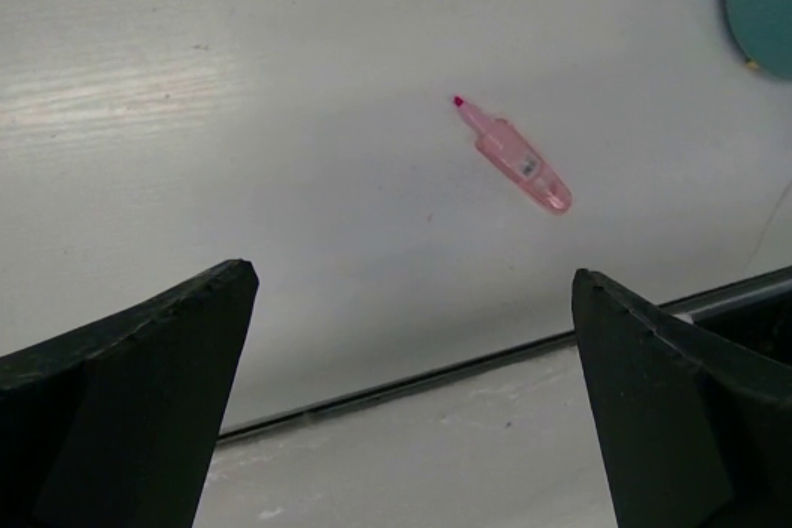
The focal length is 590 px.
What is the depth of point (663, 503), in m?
0.091
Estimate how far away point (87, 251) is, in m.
0.342
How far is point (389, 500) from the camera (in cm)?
42.4
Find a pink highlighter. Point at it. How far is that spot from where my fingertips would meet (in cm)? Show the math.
Where the fingertips would meet: at (409, 278), depth ≈ 14.9 cm
Pink highlighter: at (501, 143), depth ≈ 39.9 cm
Ahead = object depth - fingertip depth = 39.9 - 14.9 = 25.0 cm
Right of the fingertips ≈ 5.2 cm
Down from the fingertips ≈ -6.3 cm
Straight-line distance = √(ahead² + right² + down²) = √(25.0² + 5.2² + (-6.3)²) = 26.3 cm
